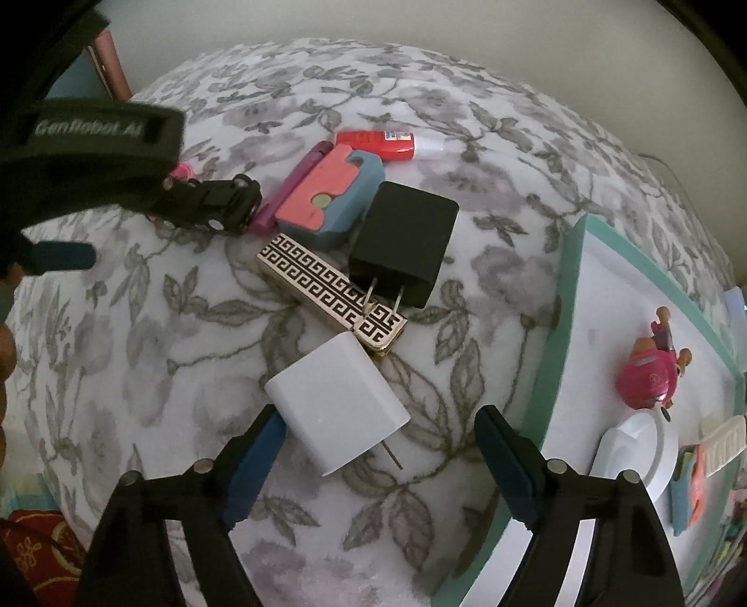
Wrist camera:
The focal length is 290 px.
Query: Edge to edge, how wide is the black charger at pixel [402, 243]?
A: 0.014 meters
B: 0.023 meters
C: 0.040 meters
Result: C: 0.040 meters
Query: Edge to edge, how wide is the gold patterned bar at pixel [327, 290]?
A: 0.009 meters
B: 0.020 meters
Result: B: 0.020 meters
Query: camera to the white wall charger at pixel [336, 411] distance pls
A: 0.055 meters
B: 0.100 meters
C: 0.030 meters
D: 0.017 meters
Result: B: 0.100 meters
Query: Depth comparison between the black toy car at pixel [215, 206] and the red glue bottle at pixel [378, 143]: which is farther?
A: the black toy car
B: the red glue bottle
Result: B: the red glue bottle
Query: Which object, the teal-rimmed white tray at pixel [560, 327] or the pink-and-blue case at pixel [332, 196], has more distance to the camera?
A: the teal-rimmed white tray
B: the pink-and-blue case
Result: B: the pink-and-blue case
